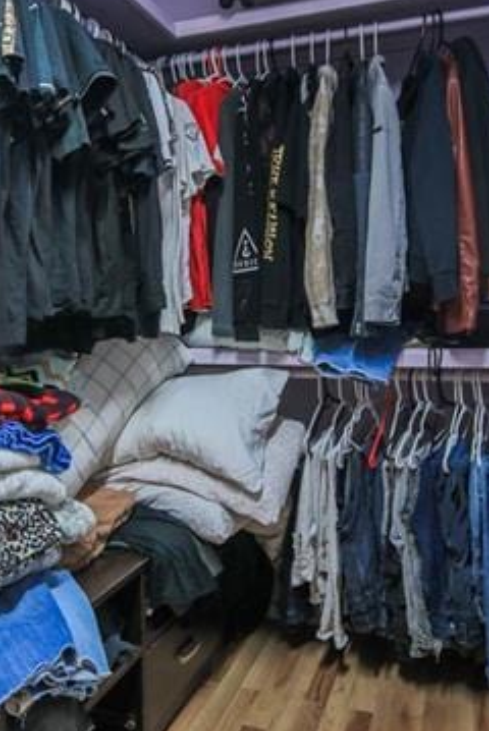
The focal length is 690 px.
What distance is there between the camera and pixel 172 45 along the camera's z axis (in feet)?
7.51

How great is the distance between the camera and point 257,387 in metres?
2.21

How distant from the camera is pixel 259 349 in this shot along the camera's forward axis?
228 centimetres

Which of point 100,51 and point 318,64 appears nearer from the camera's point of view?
point 100,51

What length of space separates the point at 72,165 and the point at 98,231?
19cm

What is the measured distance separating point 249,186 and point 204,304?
411 millimetres

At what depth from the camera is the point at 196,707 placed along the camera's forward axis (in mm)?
2003

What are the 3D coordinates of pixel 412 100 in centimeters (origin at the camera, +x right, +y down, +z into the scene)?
(49, -79, 207)

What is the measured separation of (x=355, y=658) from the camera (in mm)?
2295

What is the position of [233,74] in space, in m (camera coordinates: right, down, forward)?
(-0.05, -1.05, 2.40)

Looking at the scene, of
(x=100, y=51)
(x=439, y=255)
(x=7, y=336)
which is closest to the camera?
(x=7, y=336)

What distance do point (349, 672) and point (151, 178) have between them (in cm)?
160

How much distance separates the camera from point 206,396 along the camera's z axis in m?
2.13

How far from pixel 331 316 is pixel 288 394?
570 millimetres

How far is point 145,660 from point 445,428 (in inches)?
46.5

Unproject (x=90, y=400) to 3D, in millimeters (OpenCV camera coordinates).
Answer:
(-456, 96, 1978)

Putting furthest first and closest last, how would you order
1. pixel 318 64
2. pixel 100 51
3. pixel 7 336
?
pixel 318 64
pixel 100 51
pixel 7 336

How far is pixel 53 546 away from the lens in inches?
52.8

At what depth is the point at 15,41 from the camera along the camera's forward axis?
1267mm

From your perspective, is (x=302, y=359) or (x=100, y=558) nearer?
(x=100, y=558)

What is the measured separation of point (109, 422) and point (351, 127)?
3.73 feet

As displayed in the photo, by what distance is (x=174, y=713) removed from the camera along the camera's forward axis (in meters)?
1.94
